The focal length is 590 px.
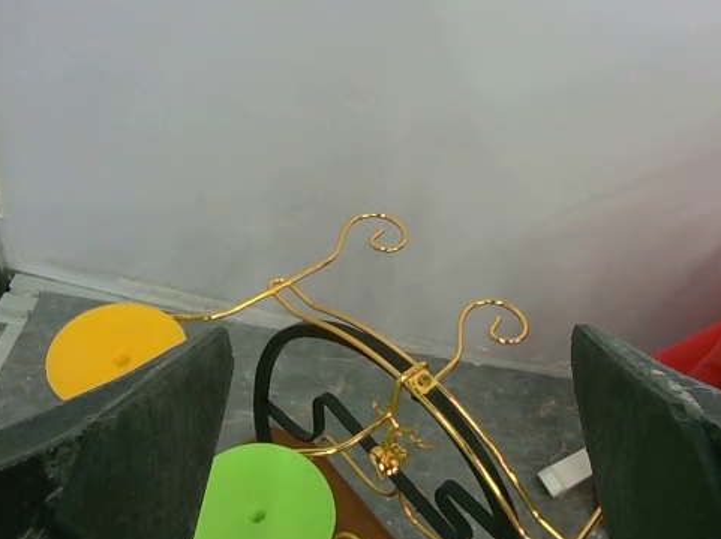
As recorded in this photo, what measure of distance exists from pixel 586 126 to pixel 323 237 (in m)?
0.285

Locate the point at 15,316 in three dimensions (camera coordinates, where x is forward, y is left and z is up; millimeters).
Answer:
(655, 369, -50)

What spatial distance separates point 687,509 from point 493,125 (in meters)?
0.473

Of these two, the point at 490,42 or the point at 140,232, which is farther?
the point at 140,232

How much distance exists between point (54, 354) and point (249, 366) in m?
0.330

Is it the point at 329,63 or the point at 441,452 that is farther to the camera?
the point at 441,452

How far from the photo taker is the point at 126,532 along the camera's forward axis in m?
0.095

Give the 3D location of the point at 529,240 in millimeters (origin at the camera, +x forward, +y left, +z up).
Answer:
(612, -181, 31)

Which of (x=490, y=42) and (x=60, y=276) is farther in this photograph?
(x=60, y=276)

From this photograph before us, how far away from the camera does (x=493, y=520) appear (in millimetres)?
333

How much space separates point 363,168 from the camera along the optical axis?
1.845ft

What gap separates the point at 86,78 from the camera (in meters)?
0.521

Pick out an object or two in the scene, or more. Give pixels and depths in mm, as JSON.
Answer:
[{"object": "rack", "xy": [415, 385], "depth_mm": 341}]

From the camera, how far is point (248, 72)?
50.4 centimetres

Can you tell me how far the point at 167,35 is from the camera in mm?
487

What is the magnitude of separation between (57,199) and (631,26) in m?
0.569

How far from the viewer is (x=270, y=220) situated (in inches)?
24.24

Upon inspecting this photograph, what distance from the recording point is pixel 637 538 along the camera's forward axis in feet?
0.337
